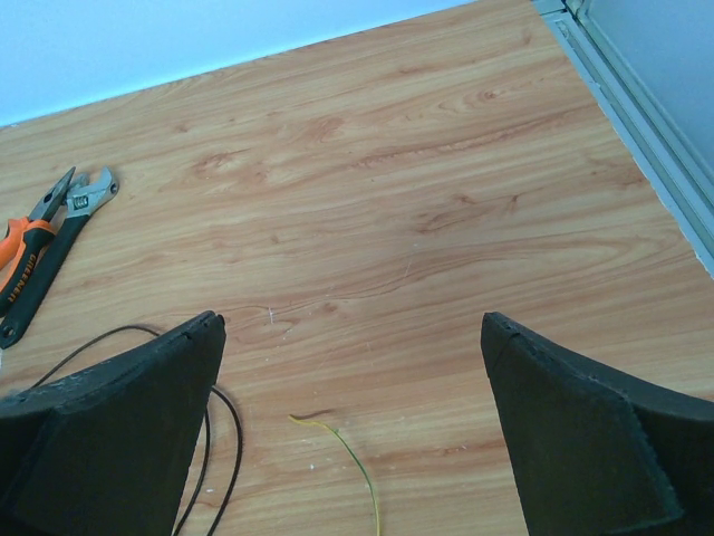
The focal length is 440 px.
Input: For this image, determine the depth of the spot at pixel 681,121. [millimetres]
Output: 376 mm
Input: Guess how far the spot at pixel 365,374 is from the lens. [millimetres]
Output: 300 mm
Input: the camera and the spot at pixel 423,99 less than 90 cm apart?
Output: Yes
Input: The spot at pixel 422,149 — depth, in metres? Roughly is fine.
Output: 0.39 m
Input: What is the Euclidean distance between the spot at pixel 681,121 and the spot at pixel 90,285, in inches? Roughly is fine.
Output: 21 in
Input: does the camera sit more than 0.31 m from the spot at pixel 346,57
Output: Yes
